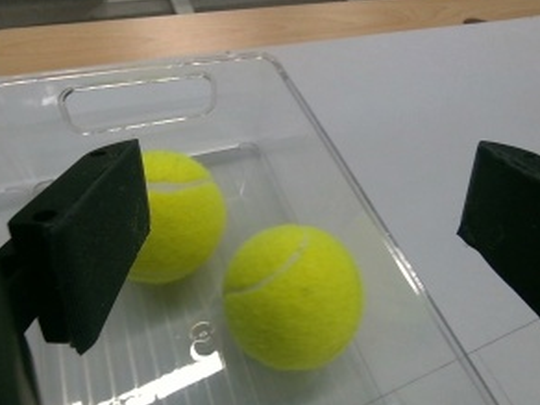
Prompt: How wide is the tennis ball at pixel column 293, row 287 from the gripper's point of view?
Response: Roughly 5.7 cm.

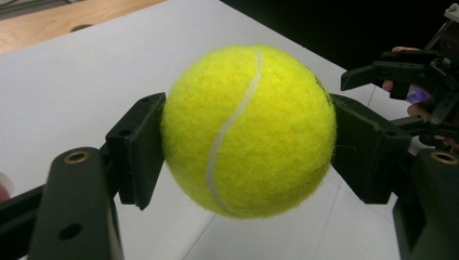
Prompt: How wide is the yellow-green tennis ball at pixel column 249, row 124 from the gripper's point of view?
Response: Roughly 6.4 cm.

